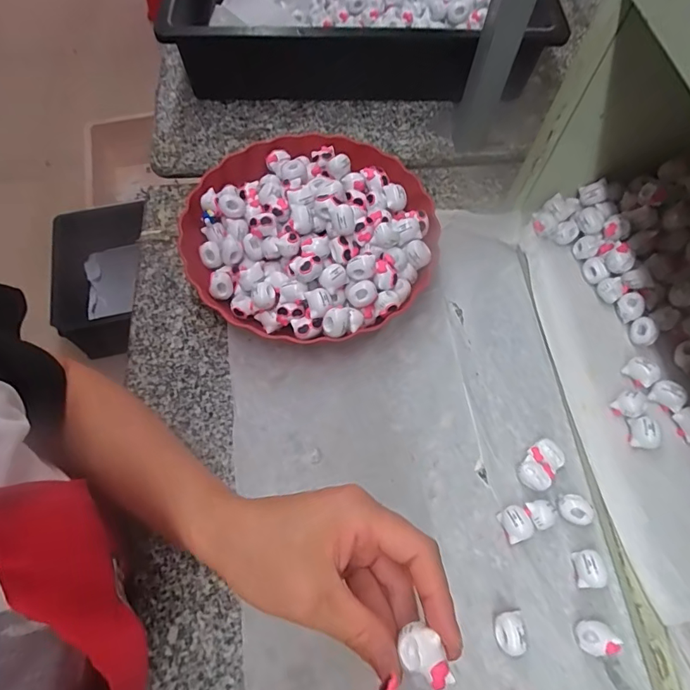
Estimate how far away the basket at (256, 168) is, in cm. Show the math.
Opposite edges: (177, 238), (438, 238)
Actual span ~ 25.6 cm
Apparent span = 438 - 177 = 261 px
Focal length ~ 460 px
Depth = focal length * actual span / apparent span = 460 * 25.6 / 261 = 45.1 cm
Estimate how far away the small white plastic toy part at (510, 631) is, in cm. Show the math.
Opposite edges: (505, 611), (515, 657)
Actual span ~ 3.4 cm
Apparent span = sqrt((515 - 505)**2 + (657 - 611)**2) = 47 px
Depth = focal length * actual span / apparent span = 460 * 3.4 / 47 = 33.3 cm
